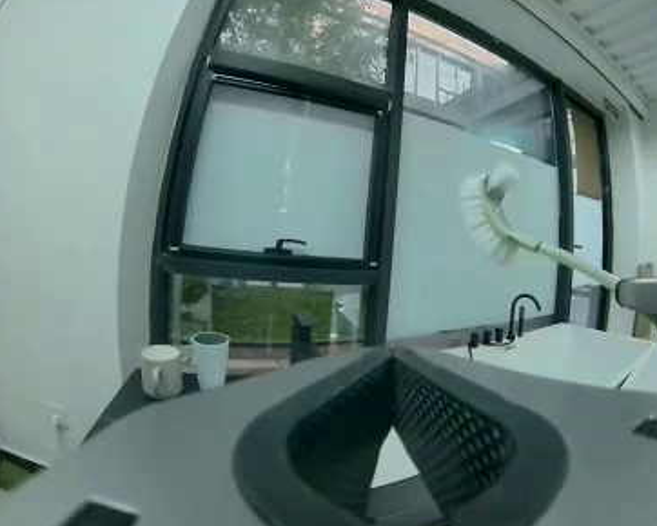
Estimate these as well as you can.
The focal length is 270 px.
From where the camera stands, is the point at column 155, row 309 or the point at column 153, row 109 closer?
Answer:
the point at column 153, row 109
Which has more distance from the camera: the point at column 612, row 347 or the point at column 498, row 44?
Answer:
the point at column 498, row 44
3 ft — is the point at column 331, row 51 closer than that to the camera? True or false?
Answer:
false
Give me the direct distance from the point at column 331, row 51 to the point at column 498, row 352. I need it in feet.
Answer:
6.9 ft
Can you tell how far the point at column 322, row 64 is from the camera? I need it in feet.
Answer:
4.3 ft
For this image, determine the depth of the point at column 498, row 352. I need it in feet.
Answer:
4.9 ft
